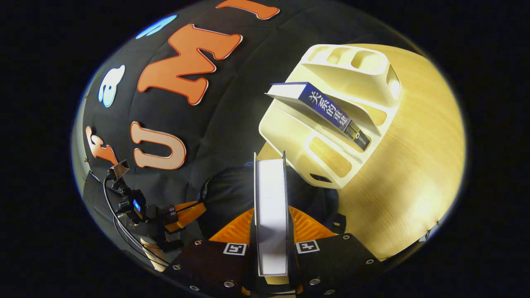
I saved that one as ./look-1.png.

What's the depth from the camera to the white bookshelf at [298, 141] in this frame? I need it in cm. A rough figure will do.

43 centimetres.

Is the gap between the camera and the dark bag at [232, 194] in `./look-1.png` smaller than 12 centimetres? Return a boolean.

False

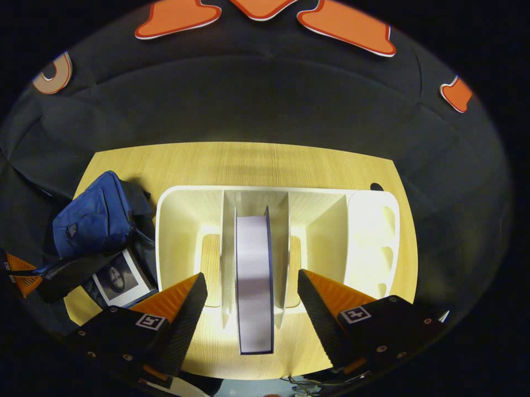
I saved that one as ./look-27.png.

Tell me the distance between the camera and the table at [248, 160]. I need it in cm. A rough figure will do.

44 centimetres.

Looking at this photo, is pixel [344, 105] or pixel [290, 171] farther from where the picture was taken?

Pixel [290, 171].

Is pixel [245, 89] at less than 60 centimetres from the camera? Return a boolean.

True

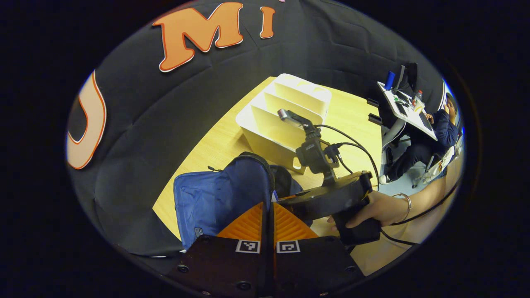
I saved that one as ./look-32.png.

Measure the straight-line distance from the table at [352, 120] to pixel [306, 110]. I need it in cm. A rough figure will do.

34 centimetres.

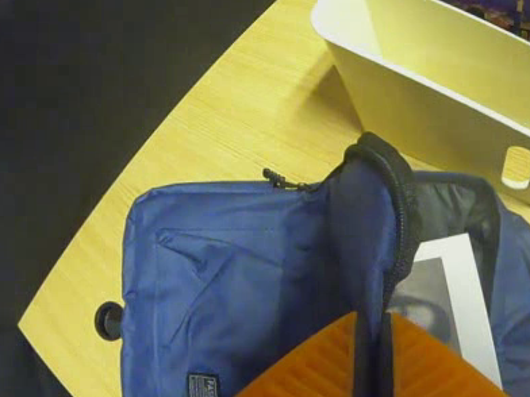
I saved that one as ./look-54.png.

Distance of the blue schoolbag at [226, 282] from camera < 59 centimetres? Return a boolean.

True

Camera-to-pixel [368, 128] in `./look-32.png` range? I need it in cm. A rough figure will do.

51 centimetres.

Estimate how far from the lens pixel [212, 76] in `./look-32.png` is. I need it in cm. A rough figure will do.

41 centimetres.

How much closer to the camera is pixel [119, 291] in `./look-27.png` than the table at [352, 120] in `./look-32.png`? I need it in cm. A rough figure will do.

34 centimetres.

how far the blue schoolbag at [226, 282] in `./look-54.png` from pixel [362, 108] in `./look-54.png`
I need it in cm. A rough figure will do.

25 centimetres.

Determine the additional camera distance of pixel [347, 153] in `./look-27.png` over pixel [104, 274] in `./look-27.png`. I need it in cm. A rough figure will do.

27 centimetres.

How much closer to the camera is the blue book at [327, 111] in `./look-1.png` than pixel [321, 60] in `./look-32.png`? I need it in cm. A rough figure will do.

59 centimetres.

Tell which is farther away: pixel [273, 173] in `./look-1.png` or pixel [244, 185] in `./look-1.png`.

Pixel [244, 185] in `./look-1.png`.

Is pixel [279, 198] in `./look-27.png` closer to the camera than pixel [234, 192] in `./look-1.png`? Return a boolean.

True

